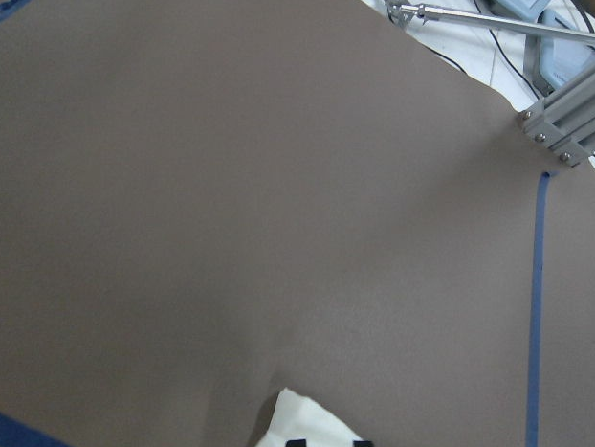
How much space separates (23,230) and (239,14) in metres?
0.219

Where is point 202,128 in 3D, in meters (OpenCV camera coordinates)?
(-0.058, -0.058, 0.274)

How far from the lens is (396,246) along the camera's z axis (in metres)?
0.299

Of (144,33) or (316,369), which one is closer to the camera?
(316,369)

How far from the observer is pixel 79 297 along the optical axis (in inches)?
8.03

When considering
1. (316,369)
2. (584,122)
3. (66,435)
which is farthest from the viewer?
(584,122)

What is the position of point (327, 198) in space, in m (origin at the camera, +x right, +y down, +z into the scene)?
(0.020, -0.016, 0.292)

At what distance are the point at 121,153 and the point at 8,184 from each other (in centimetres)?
5.6

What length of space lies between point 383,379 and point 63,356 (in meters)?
0.163

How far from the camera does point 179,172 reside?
9.99 inches

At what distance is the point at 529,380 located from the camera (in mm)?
296

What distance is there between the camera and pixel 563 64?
738 mm

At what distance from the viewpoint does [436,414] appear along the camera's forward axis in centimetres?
25.4

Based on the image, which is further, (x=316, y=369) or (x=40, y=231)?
(x=316, y=369)

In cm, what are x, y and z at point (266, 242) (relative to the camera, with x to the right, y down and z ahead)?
(-1.8, 1.1, 25.8)

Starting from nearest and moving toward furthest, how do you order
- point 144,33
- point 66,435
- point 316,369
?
point 66,435, point 316,369, point 144,33

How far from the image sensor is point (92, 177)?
231 millimetres

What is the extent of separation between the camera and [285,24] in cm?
34.9

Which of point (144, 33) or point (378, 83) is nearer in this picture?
point (144, 33)

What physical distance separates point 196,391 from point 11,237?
0.110 metres

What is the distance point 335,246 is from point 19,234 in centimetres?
16.8

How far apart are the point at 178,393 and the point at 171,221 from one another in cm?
8.8

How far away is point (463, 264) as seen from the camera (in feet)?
1.043
